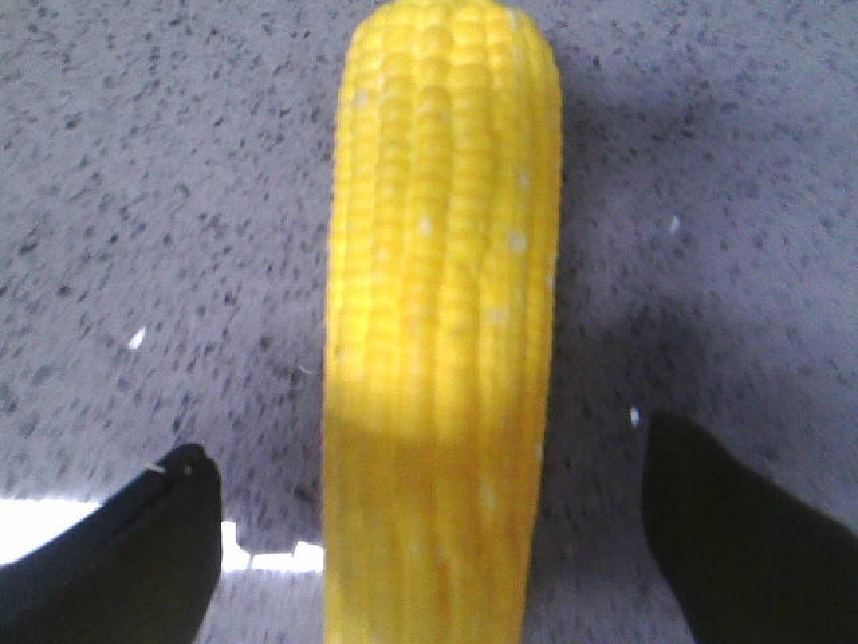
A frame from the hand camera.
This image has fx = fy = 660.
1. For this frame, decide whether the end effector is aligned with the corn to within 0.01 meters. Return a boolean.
false
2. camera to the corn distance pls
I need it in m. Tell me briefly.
In this image, the depth of the corn is roughly 0.128 meters.
